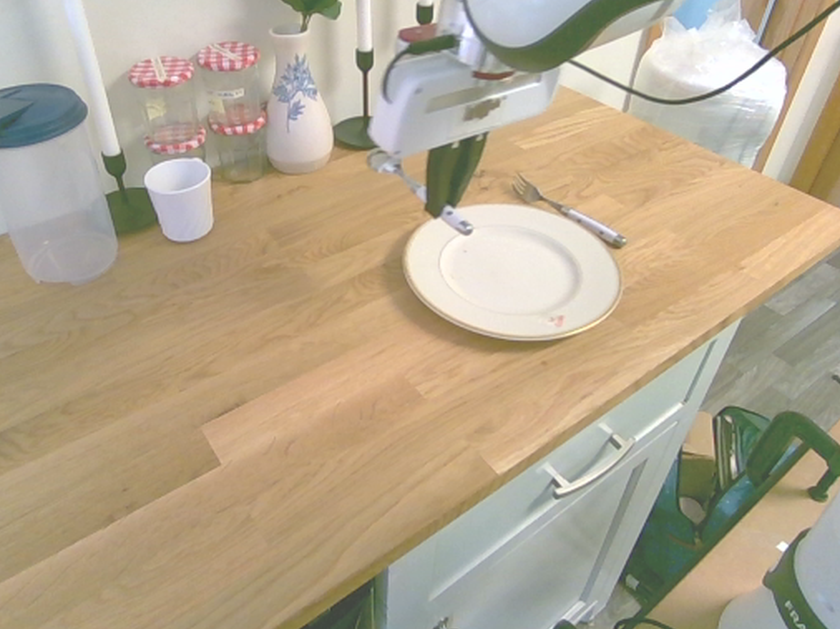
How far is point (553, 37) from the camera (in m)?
0.367
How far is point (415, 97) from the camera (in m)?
0.513
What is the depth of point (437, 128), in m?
0.552
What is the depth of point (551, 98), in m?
0.619
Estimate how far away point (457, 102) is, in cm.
55.1
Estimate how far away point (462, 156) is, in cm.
61.6
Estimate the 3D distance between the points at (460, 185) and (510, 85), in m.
0.107
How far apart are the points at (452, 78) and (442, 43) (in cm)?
2.8
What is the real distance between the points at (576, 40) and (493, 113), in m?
0.219
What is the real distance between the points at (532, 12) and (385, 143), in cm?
19.0
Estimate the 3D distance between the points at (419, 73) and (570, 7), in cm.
16.7
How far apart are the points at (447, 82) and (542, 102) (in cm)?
13.9
